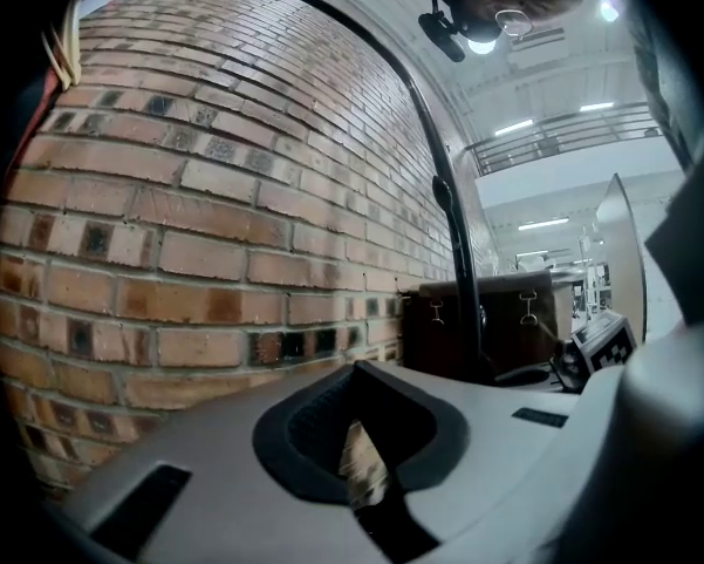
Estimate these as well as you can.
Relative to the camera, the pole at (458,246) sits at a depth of 18.5 centimeters.
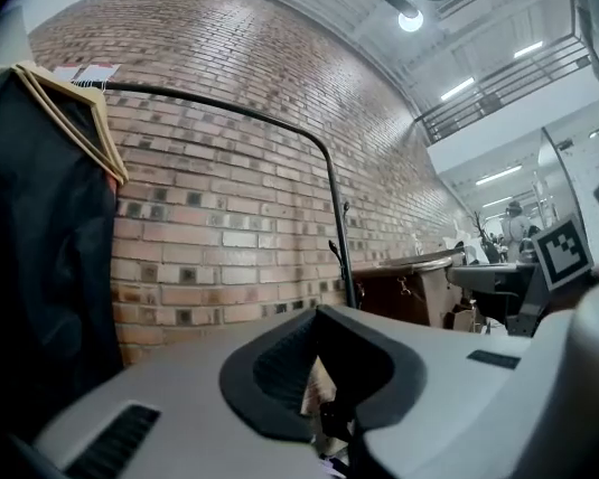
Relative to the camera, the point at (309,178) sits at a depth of 78.1 centimeters.
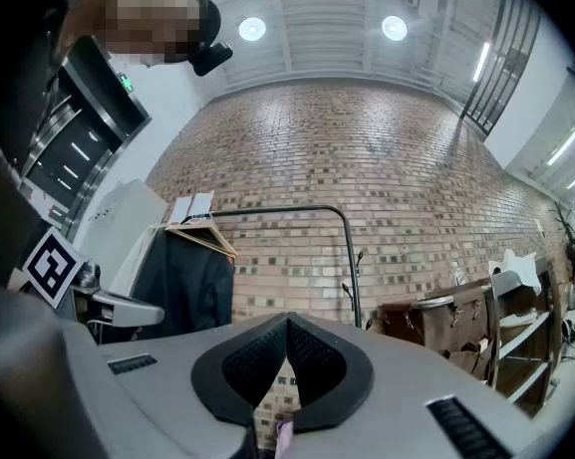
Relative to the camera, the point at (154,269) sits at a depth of 51.7 centimeters.
